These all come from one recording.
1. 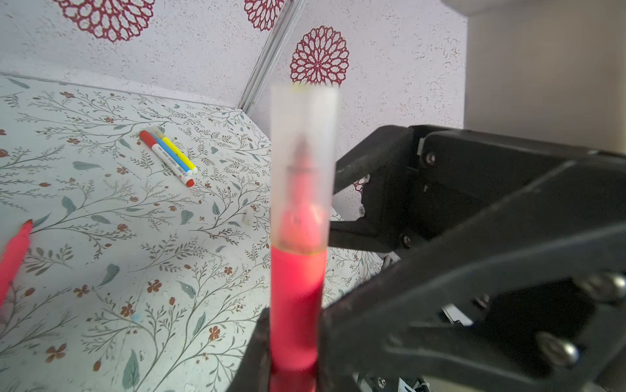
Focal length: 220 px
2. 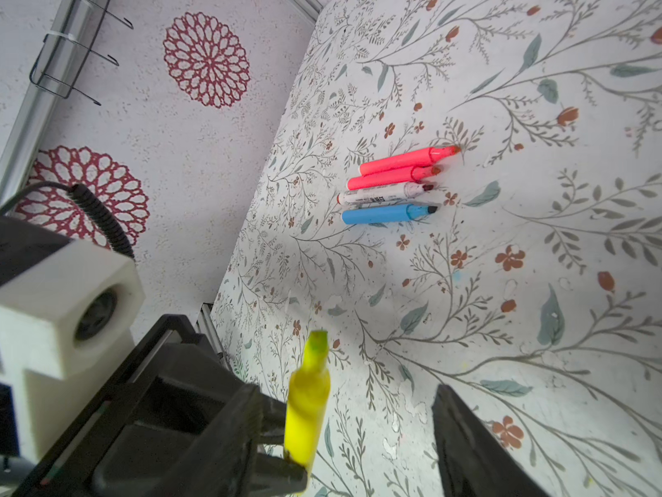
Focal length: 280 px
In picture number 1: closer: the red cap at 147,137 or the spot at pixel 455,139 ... the spot at pixel 455,139
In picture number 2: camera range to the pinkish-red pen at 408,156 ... 258 millimeters
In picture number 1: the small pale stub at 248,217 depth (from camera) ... 465 millimeters
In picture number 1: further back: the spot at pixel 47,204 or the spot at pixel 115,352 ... the spot at pixel 47,204
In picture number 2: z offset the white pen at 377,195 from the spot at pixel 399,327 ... 45 millimeters
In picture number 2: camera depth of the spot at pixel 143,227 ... 615 millimeters
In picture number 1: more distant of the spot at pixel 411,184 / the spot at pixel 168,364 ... the spot at pixel 168,364
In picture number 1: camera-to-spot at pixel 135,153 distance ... 411 millimeters
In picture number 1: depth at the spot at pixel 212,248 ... 370 millimeters
